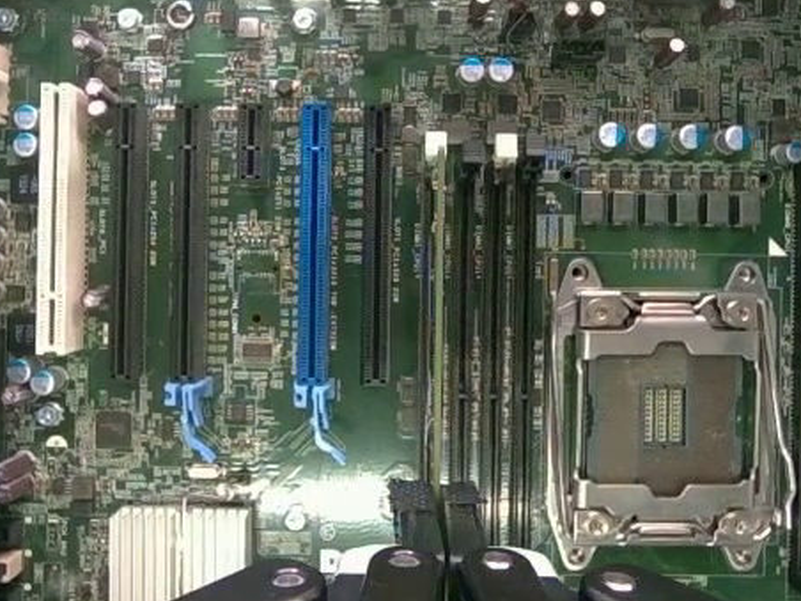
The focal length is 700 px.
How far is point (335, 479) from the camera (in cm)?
23.4
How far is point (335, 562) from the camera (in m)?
0.233
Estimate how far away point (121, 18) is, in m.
0.234
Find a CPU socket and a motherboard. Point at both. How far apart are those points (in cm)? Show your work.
CPU socket: pixel (663, 426), depth: about 23.2 cm
Motherboard: pixel (557, 245), depth: about 23.5 cm
Difference across the image: about 7.0 cm
Depth difference = 23.5 - 23.2 = 0.3 cm
Distance = sqrt(difference across the image^2 + depth difference^2) = sqrt(7.0^2 + 0.3^2) = 7.0 cm
